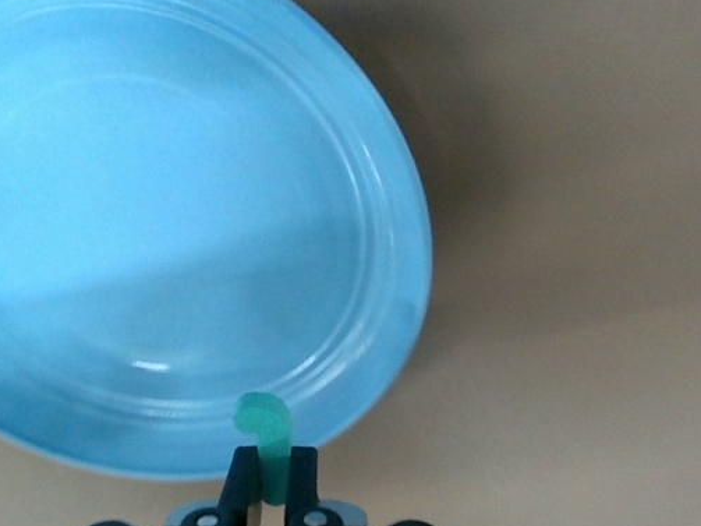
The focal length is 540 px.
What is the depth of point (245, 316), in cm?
20.2
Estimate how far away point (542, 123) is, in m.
0.166
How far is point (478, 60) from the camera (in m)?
0.157
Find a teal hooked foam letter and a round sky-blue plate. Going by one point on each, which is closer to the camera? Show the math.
Teal hooked foam letter: at (268, 423), depth ≈ 15.2 cm
Round sky-blue plate: at (137, 212), depth ≈ 18.2 cm
Depths: 15.2 < 18.2
Closer to the camera: teal hooked foam letter
